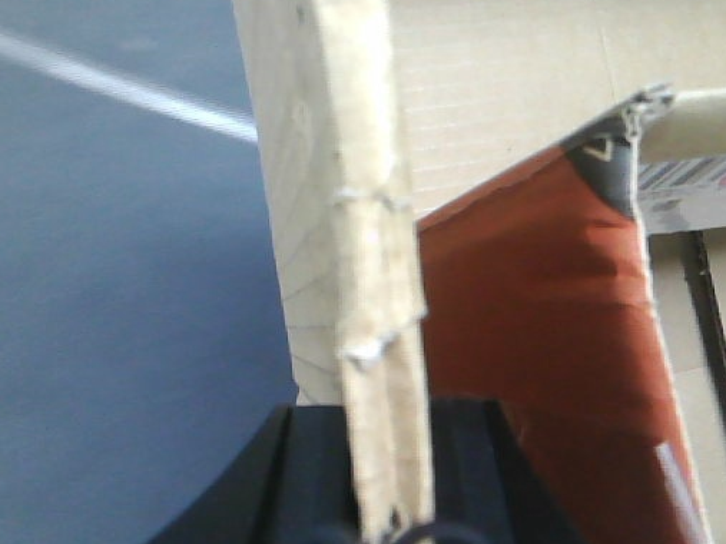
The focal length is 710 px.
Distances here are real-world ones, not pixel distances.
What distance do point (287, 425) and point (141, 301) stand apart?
0.496 m

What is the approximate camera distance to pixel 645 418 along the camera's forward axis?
0.128 m

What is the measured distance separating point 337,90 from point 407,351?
0.107ft

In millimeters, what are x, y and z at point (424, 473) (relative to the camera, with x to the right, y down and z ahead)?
(7, 24, 85)

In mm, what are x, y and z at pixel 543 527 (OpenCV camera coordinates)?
(21, 29, 82)

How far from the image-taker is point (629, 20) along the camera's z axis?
311mm

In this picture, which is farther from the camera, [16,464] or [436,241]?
[16,464]

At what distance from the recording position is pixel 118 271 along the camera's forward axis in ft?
1.904

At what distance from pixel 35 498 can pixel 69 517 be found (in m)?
0.027

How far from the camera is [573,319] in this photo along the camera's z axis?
13.8 cm

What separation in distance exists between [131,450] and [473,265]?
0.422 m

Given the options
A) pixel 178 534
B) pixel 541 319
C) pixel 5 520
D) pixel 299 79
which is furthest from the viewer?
pixel 5 520

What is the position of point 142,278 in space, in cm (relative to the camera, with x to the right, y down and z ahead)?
(-17.9, 0.5, 58.0)

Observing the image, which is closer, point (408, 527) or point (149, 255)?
point (408, 527)

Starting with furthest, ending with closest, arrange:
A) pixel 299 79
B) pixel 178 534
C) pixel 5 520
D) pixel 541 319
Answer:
1. pixel 5 520
2. pixel 541 319
3. pixel 299 79
4. pixel 178 534

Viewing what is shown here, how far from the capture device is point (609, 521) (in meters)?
0.148

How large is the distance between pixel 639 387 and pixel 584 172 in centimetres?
4.0

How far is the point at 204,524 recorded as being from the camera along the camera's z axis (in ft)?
0.267

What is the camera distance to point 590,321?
133mm

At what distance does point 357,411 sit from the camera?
8.4 centimetres

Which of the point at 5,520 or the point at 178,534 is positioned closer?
the point at 178,534

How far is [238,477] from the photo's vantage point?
92 mm
